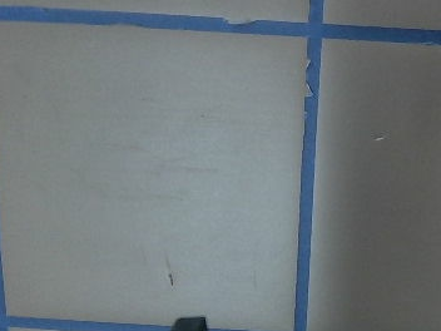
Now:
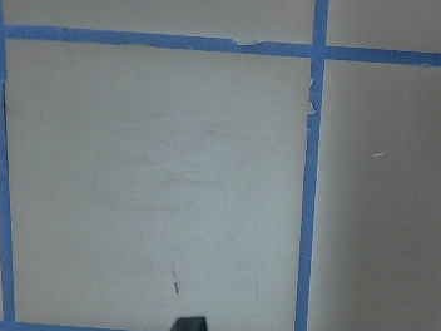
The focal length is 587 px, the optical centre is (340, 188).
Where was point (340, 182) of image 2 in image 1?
[339, 168]
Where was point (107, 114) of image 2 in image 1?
[93, 100]
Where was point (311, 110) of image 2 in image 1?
[308, 93]
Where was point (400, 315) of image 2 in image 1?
[403, 305]
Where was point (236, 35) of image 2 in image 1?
[227, 14]
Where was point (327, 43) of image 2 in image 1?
[324, 21]
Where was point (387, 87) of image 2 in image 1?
[388, 67]
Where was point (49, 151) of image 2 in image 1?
[34, 138]
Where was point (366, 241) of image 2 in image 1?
[367, 229]
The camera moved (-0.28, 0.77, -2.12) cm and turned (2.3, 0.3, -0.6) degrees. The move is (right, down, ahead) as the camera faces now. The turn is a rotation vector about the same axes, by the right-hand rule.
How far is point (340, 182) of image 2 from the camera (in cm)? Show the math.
Match in image 1: (339, 168)
Lens distortion: small
Corrected for the turn = (339, 168) rotated by (-2.3, -0.3, 0.6) degrees = (336, 192)
Shift in y = 192 - 182 = 10 px
Pixels from centre = 192 - 188 = 4 px
Depth = (focal length * move down - pixels from centre * move ahead) / shift = (587 * 0.77 - 4 * (-2.12)) / 10 = (451.99 - (-8.48)) / 10 = 460.47 / 10 = 46.0 cm
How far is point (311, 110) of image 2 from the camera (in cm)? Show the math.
Match in image 1: (308, 93)
Lens distortion: small
Corrected for the turn = (308, 93) rotated by (-2.3, -0.3, 0.6) degrees = (306, 117)
Shift in y = 117 - 110 = 7 px, too small to triangulate
Depth ≈ 44.3 cm
